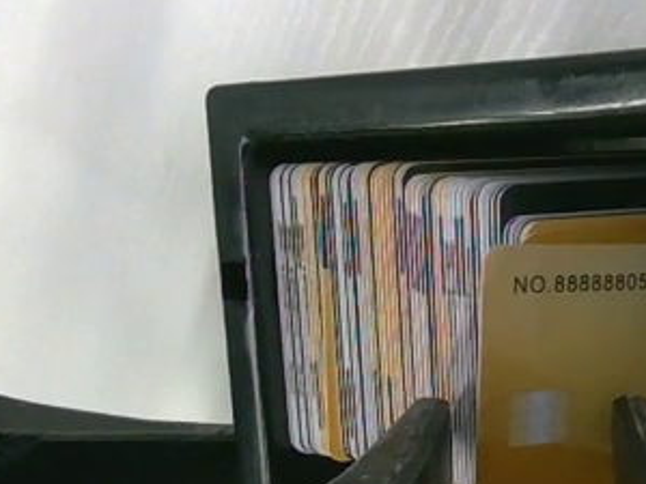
How far from the spot at pixel (173,108) is the spot at pixel (457,287)?
A: 0.62 m
B: 0.17 m
C: 1.19 m
D: 0.32 m
B
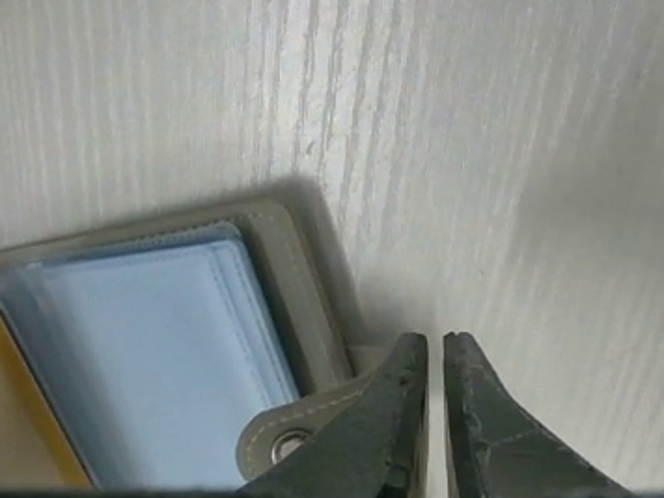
How far from the spot at pixel (319,6) is the spot at pixel (567,288)?
A: 0.12 m
B: 0.08 m
B
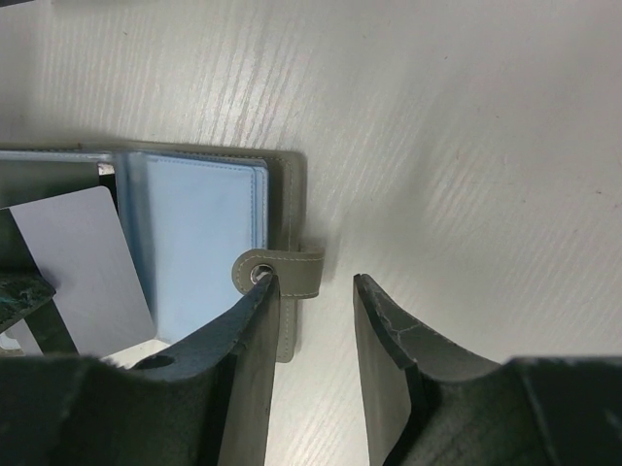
How far from the spot at pixel (274,49) is the spot at pixel (372,181)?
A: 0.07 m
B: 0.10 m
A
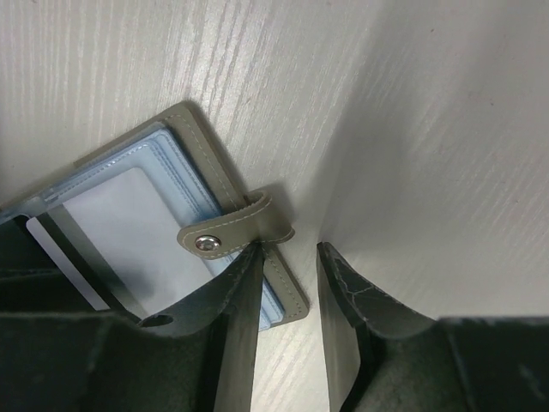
How far from the spot at pixel (428,304) is the spot at pixel (63,267)?
A: 0.07 m
B: 0.16 m
B
